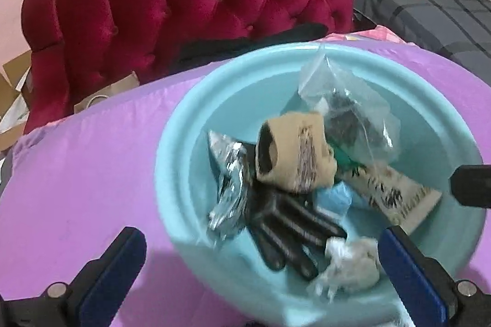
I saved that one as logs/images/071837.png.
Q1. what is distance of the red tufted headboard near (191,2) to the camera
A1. 0.823 m

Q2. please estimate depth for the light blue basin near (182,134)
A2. 0.227 m

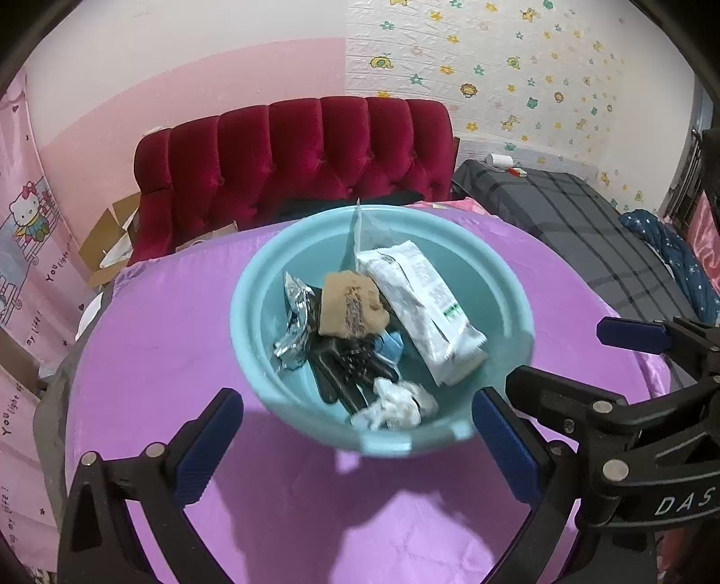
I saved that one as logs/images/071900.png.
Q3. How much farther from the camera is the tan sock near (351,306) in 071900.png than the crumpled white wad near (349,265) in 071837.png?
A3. 0.050 m

